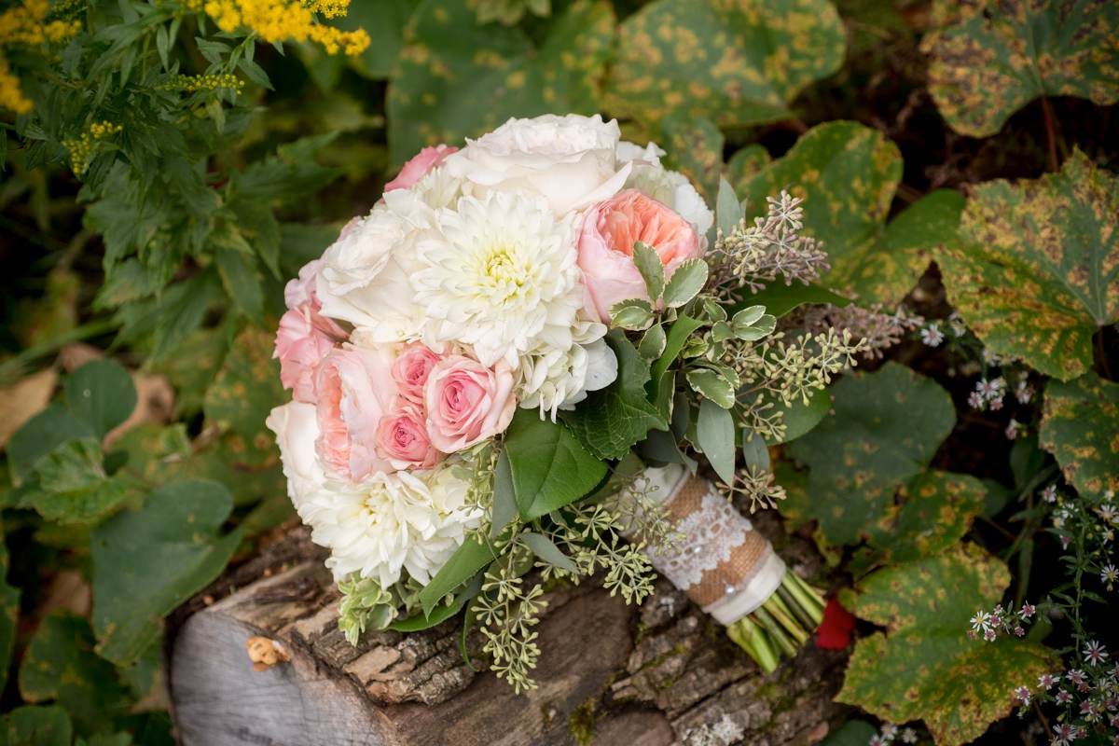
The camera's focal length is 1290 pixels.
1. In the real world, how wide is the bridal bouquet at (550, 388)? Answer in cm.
Approximately 27.5 cm
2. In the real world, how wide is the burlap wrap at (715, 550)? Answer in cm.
Approximately 5.3 cm
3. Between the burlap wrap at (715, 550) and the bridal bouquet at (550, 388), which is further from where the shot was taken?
The burlap wrap
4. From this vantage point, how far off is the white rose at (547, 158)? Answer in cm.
Approximately 62.5 cm
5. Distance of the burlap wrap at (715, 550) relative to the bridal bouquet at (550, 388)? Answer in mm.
Approximately 157 mm
